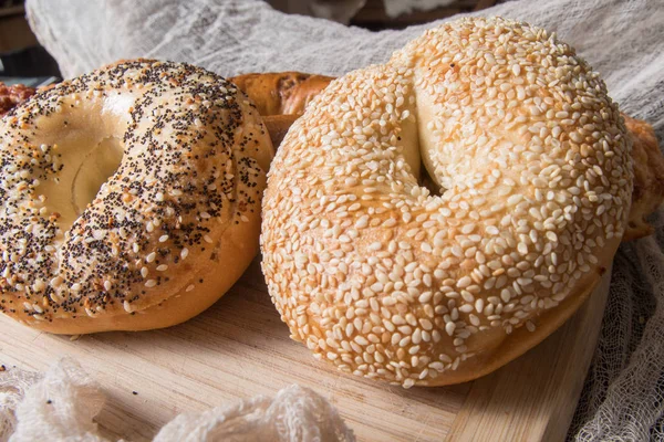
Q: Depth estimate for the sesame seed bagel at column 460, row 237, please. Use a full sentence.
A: The estimated depth of the sesame seed bagel at column 460, row 237 from the camera is 23.0cm.
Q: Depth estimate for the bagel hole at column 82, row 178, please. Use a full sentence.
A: The estimated depth of the bagel hole at column 82, row 178 from the camera is 29.1cm.
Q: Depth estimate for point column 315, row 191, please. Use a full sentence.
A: The estimated depth of point column 315, row 191 from the camera is 24.8cm.
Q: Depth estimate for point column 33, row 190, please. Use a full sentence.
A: The estimated depth of point column 33, row 190 from the camera is 27.8cm.
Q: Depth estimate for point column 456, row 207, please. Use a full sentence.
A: The estimated depth of point column 456, row 207 from the camera is 23.5cm.
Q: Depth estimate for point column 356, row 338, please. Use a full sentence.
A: The estimated depth of point column 356, row 338 from the camera is 23.7cm.
